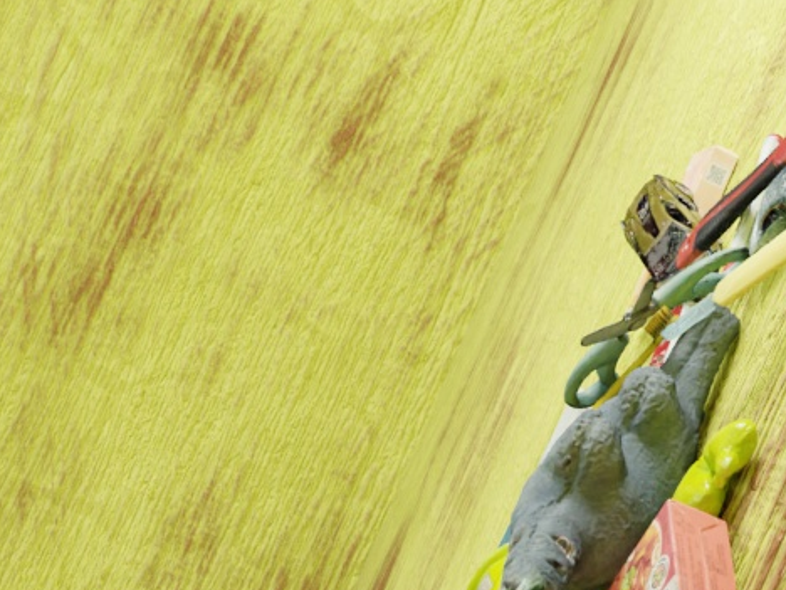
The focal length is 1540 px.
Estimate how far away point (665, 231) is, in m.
1.304
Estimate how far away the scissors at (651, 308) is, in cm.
114.0
